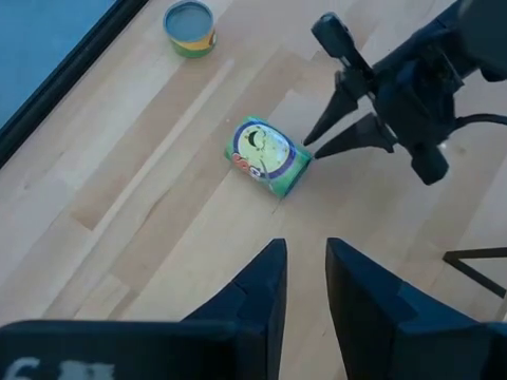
Q: Along the gripper's pointing direction, would the teal-sided can at 262,151 lie beyond a 14 centimetres advance?
A) No
B) Yes
A: B
Q: Sideways adjustment for the teal-sided can at 262,151?
A) right by 2.1 centimetres
B) left by 2.1 centimetres
A: B
